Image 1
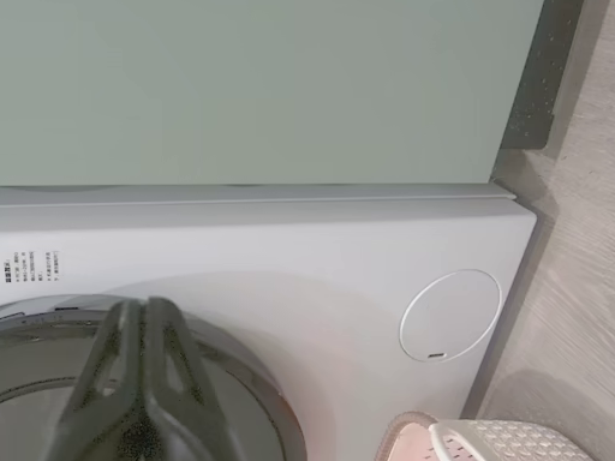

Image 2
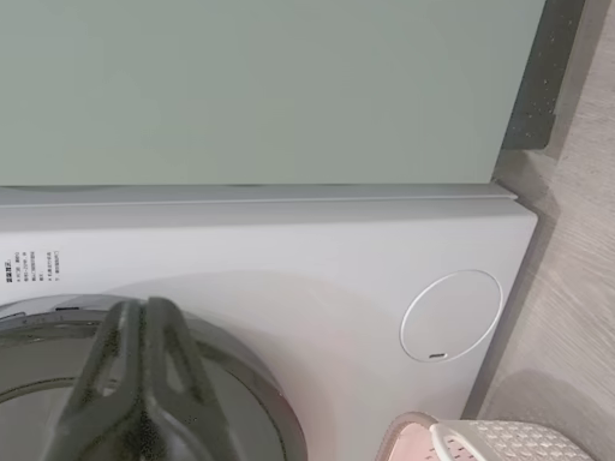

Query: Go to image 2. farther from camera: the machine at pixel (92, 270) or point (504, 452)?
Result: Point (504, 452)
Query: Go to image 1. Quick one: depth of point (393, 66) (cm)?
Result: About 55.0 centimetres
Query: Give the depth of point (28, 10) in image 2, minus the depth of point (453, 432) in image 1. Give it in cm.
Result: -16.9 centimetres
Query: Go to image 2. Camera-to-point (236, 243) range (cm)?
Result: About 54.5 centimetres
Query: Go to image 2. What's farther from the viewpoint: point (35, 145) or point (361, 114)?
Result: Point (361, 114)
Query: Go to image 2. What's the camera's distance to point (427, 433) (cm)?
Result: About 66.3 centimetres
